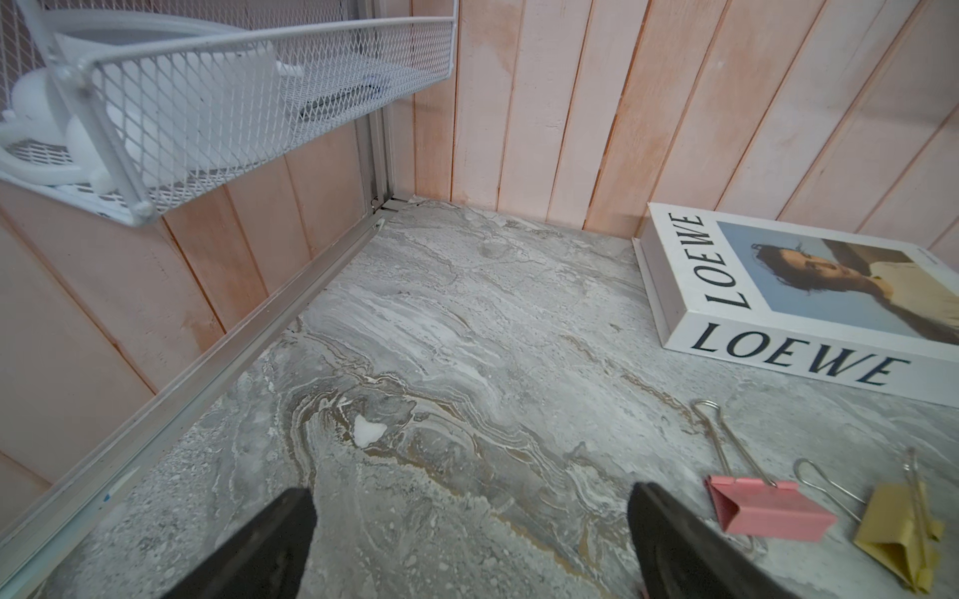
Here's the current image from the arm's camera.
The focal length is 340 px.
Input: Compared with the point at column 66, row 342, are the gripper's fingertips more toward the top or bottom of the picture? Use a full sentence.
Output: The gripper's fingertips are nearer the bottom of the picture than the point at column 66, row 342.
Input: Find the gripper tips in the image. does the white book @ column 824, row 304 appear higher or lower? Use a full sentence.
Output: The white book @ column 824, row 304 is higher in the image.
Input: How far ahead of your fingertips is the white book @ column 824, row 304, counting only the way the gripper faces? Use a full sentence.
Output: Looking down the gripper's axis, the fingertips are behind the white book by 0.170 meters.
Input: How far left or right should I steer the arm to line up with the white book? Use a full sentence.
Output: The left/right gap between the gripper fingers and the white book measures 0.274 meters to the right.
